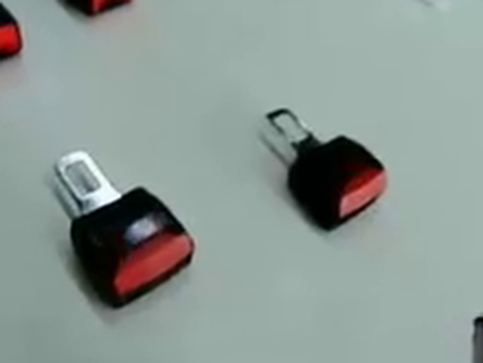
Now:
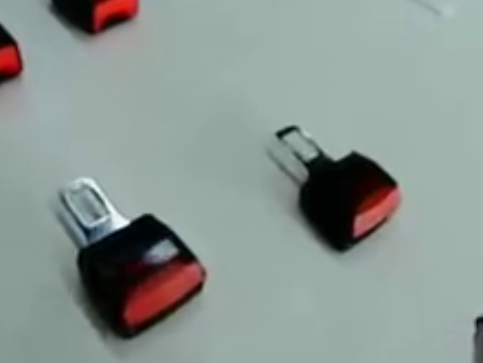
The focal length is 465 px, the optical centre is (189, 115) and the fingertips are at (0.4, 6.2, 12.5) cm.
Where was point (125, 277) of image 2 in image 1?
[116, 246]
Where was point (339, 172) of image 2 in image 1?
[326, 154]
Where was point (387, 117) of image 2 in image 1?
[378, 105]
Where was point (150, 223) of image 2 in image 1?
[142, 196]
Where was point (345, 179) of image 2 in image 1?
[332, 160]
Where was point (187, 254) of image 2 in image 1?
[177, 225]
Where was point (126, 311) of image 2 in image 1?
[117, 279]
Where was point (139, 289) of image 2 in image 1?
[130, 258]
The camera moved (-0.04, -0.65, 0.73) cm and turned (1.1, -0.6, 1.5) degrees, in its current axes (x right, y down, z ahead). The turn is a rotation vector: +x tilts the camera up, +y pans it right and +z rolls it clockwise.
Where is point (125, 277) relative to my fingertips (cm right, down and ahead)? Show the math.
In image 1: (116, 246)
Lens distortion: small
With the camera's turn undone = (116, 246) rotated by (-1.1, 0.6, -1.5) degrees = (124, 257)
Disparity in y = 257 - 277 = -20 px
Pixels from centre = 257 - 115 = 142 px
Depth = (focal length × move down - pixels from centre × move ahead) / disparity = (465 × (-0.65) - 142 × 0.73) / (-20) = (-302.25 - 103.66) / (-20) = -405.91 / (-20) = 20.3 cm
Right of the camera ≈ -3.0 cm
Down from the camera ≈ 7.4 cm
Offset = (right, down, depth) - fingertips = (-3.0, 7.4, 20.3) - (0.4, 6.2, 12.5) = (-3.4, 1.2, 7.8) cm
If I closed now, would that point be between the fingertips? no
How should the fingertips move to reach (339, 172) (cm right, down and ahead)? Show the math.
In image 1: (326, 154)
Lens distortion: too large to triangulate
Depth by eye ≈ 25.8 cm
Right of the camera ≈ 8.7 cm
Down from the camera ≈ 3.3 cm
Offset = (right, down, depth) - fingertips = (8.7, 3.3, 25.8) - (0.4, 6.2, 12.5) = (8.3, -2.9, 13.3) cm
If I closed now, would that point be between the fingertips? no
